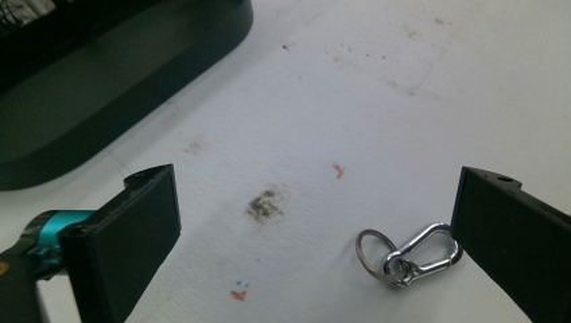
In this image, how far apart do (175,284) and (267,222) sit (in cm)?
6.4

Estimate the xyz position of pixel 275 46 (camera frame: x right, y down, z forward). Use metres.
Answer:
(-0.010, -0.107, 0.271)

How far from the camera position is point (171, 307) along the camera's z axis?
0.539ft

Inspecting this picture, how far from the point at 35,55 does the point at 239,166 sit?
248mm

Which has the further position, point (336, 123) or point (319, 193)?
point (336, 123)

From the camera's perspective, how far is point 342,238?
176mm

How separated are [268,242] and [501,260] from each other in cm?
12.4

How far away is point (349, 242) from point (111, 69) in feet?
0.868

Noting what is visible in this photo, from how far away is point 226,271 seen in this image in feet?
0.564

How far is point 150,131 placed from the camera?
0.759ft

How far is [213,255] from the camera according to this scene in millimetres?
177

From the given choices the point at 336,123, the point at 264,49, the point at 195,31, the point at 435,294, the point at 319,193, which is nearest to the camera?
the point at 435,294

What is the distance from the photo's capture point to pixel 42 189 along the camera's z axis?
8.34 inches

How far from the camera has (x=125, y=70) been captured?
0.272 meters

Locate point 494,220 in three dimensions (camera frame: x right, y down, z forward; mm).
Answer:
(58, 16, 80)

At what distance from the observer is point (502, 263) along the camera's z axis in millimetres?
78

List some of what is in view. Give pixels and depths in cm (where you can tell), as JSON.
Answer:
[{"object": "white mat", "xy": [404, 101], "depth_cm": 22.5}, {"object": "small metal clip", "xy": [420, 255], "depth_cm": 16.7}, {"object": "key ring", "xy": [371, 250]}]

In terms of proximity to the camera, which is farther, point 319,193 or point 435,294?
point 319,193
